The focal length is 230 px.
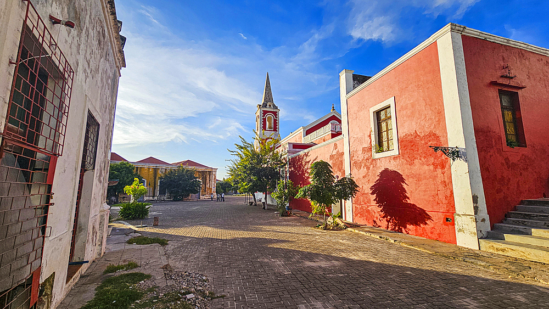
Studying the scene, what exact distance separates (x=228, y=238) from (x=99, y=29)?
6.45 meters

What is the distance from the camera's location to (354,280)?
414 centimetres

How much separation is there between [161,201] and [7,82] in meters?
33.2

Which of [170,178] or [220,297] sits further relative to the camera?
[170,178]

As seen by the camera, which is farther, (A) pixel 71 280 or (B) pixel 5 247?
(A) pixel 71 280

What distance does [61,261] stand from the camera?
3182mm

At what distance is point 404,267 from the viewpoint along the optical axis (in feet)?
15.5

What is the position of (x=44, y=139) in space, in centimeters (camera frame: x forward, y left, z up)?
(268, 266, 18)

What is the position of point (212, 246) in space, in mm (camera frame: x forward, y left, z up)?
(6668, 1794, -2656)

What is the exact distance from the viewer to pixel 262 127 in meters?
31.8

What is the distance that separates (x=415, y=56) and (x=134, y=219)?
15.5m

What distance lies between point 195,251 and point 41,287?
12.2 feet

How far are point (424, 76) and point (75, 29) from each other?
8.66 meters

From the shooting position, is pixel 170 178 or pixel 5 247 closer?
pixel 5 247

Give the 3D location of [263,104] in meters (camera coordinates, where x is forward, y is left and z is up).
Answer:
(32.19, 1.56, 6.94)

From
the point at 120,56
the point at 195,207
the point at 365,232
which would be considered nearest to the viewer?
the point at 120,56

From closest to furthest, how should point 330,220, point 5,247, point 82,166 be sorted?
point 5,247 → point 82,166 → point 330,220

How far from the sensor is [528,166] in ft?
22.4

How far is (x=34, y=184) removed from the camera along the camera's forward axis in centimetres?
250

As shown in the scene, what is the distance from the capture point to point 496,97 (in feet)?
22.7

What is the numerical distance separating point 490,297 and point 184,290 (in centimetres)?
465

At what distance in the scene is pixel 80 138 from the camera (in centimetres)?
360

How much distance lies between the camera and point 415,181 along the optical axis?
7.43 metres
